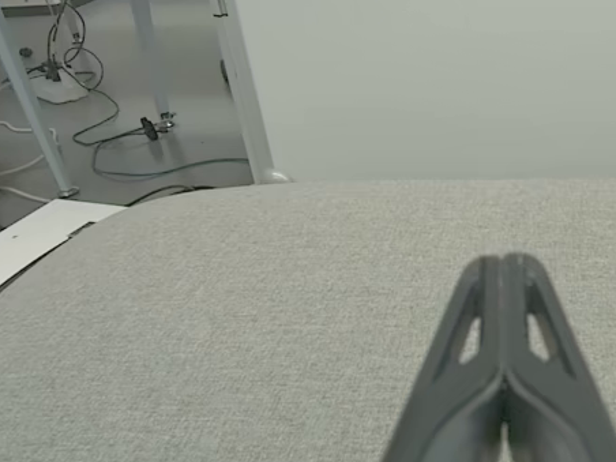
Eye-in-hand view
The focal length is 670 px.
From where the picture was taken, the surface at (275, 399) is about 31.0 centimeters away.
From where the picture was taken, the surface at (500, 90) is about 66.2 centimeters away.
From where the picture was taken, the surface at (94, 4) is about 300.9 centimeters away.
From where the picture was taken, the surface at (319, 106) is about 75.6 centimeters away.
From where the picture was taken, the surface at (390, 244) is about 40.1 centimeters away.
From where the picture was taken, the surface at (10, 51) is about 139.8 centimeters away.
